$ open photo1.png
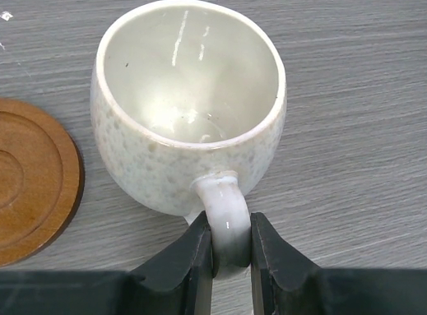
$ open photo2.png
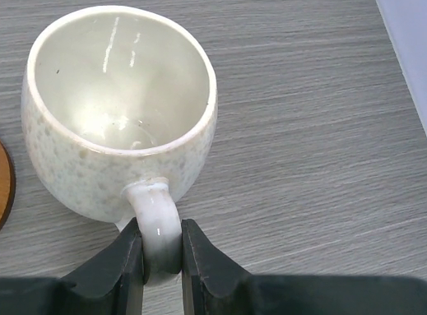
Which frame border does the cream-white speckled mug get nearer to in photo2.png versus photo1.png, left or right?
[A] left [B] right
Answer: A
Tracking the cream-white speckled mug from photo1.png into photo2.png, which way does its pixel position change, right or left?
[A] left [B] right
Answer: A
